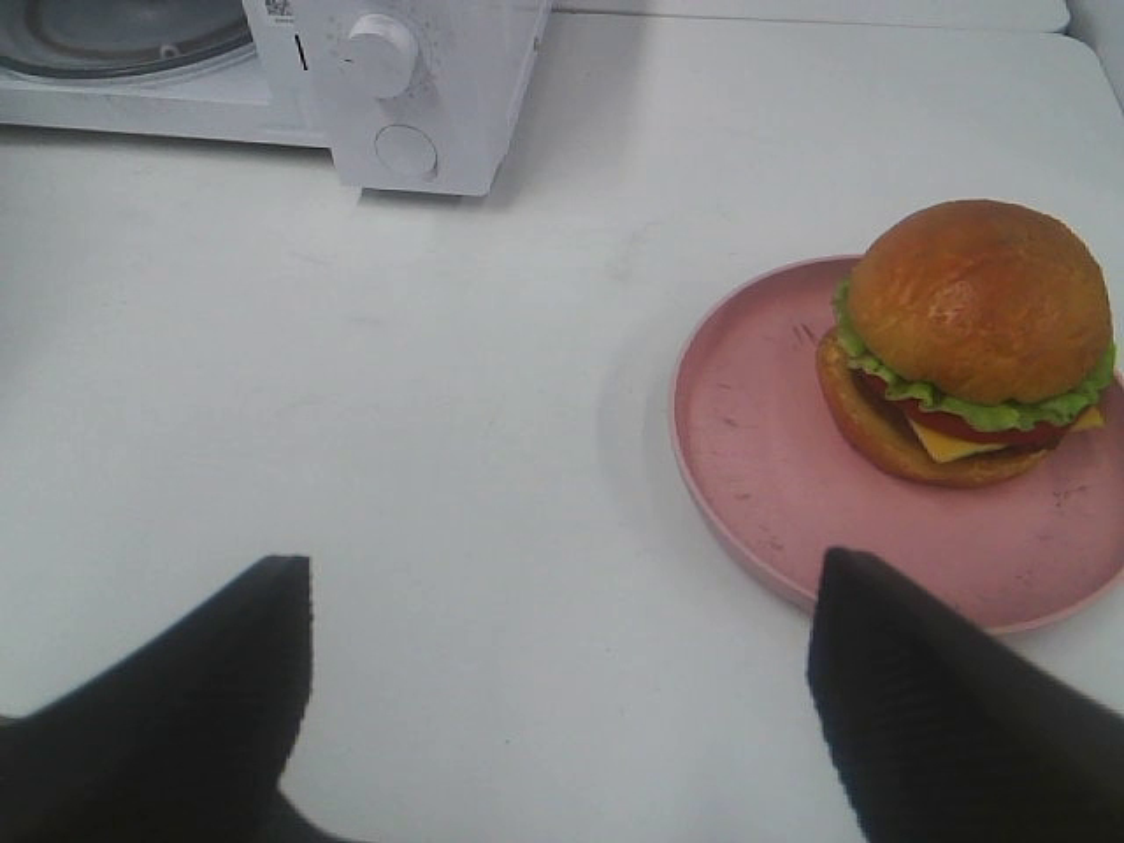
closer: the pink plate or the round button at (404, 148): The pink plate.
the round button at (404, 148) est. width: 3 centimetres.
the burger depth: 34 centimetres.
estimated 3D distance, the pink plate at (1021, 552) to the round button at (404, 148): 37 centimetres.
